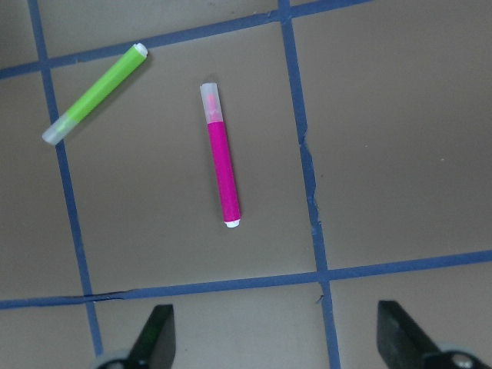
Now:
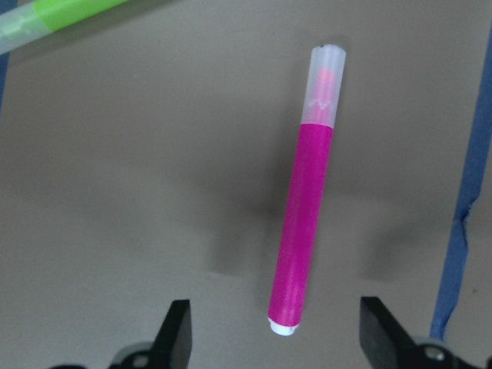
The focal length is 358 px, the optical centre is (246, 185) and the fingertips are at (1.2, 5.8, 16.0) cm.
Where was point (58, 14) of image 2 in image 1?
[79, 113]
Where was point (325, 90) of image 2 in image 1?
[212, 104]
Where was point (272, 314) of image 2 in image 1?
[225, 217]
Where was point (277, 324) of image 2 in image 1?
[229, 222]
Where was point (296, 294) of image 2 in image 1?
[234, 202]
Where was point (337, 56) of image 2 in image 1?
[211, 86]
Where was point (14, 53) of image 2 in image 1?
[65, 139]
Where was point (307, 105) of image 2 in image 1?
[206, 115]
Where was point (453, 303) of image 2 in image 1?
[314, 185]
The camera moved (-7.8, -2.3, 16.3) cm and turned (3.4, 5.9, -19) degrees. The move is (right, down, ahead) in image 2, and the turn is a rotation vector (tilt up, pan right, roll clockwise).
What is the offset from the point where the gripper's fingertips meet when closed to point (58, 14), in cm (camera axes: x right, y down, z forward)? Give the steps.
In image 1: (79, 113)
Lens distortion: small
Without the rotation = (79, 113) rotated by (-3.4, -5.9, 19) degrees = (66, 73)
Shift in y = 73 - 14 = 59 px
Pixels from centre = 73 - 185 = -112 px
Depth = (focal length * move down - pixels from centre * move ahead) / shift = (358 * (-2.3) - (-112) * 16.3) / 59 = (-823.4 - (-1825.6)) / 59 = 1002.2 / 59 = 17.0 cm
Right of the camera ~ -9.0 cm
Down from the camera ~ -8.3 cm
Offset = (right, down, depth) - fingertips = (-9.0, -8.3, 17.0) - (1.2, 5.8, 16.0) = (-10.2, -14.1, 1.0) cm
If I closed now, would that point be between the fingertips? no
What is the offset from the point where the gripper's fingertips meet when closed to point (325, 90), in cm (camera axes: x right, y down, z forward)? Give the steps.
In image 1: (212, 104)
Lens distortion: small
Without the rotation = (212, 104) rotated by (-3.4, -5.9, 19) degrees = (201, 112)
Shift in x = 201 - 325 = -124 px
Pixels from centre = 201 - 246 = -45 px
Depth = (focal length * move right - pixels from centre * move ahead) / shift = (358 * (-7.8) - (-45) * 16.3) / (-124) = (-2792.4 - (-733.5)) / (-124) = -2058.9 / (-124) = 16.6 cm
Right of the camera = (x - centre x) * depth / focal length = (325 - 246) * 16.6 / 358 = 3.7 cm
Down from the camera = (y - centre y) * depth / focal length = (90 - 185) * 16.6 / 358 = -4.4 cm
Offset = (right, down, depth) - fingertips = (3.7, -4.4, 16.6) - (1.2, 5.8, 16.0) = (2.5, -10.2, 0.6) cm
If I closed now, would that point be between the fingertips? no
